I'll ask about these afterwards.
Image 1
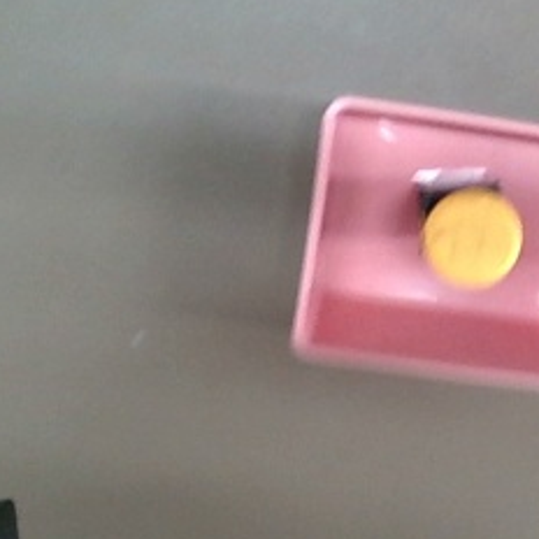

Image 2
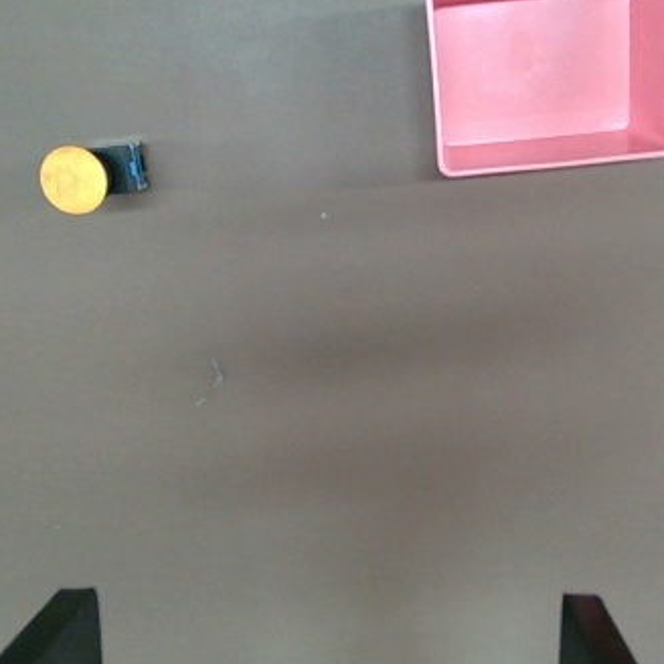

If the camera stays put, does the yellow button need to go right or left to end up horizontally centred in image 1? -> left
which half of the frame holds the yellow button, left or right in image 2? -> left
